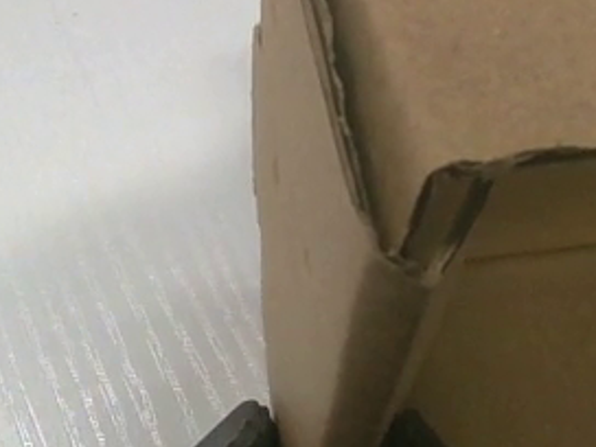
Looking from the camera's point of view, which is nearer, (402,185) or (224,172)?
(402,185)

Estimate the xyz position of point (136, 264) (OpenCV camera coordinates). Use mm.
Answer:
(-27, 7, 162)

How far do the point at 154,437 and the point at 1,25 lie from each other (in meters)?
0.085

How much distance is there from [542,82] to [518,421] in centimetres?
9.2

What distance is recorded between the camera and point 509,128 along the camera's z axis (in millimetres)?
67

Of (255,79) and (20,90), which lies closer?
(255,79)

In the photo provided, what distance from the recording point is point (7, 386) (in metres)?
0.150

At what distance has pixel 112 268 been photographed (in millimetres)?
161

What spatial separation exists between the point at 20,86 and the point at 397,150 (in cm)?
12.5

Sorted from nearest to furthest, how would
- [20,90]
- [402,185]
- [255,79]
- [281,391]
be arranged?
[402,185], [281,391], [255,79], [20,90]

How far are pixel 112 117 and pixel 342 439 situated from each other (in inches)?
3.77

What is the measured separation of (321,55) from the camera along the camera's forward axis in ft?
0.248

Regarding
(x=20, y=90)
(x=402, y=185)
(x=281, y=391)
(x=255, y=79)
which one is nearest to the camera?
(x=402, y=185)

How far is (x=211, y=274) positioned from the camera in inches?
6.37

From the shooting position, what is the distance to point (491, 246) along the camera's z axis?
0.531 ft

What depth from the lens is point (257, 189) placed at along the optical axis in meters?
0.165

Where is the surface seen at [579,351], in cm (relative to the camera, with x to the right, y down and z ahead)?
(4.8, 2.2, 15.5)

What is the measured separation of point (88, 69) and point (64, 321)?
0.165 feet

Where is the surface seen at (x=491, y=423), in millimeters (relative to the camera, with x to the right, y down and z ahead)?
(31, 32, 149)

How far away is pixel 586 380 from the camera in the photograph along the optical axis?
0.503 ft

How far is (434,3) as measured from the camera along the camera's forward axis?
73 millimetres

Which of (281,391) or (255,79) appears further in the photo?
(255,79)

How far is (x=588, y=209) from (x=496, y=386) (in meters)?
0.035
